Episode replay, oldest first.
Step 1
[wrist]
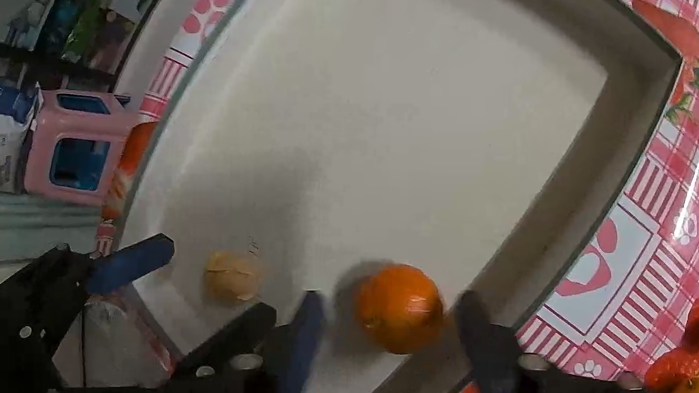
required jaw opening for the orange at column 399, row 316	35 millimeters
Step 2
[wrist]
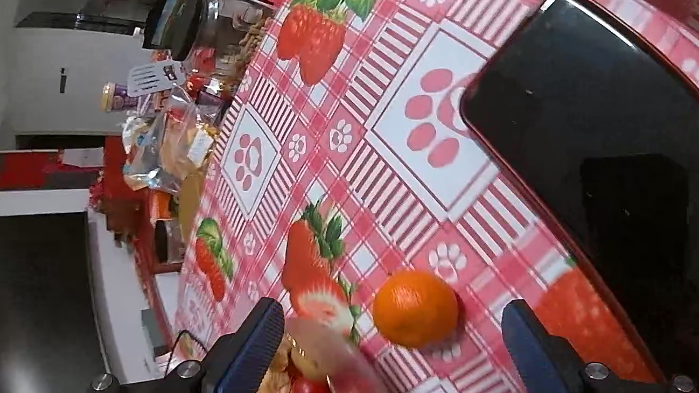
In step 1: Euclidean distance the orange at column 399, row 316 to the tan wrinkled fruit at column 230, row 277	92 millimeters
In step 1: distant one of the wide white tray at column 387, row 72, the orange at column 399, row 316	the wide white tray
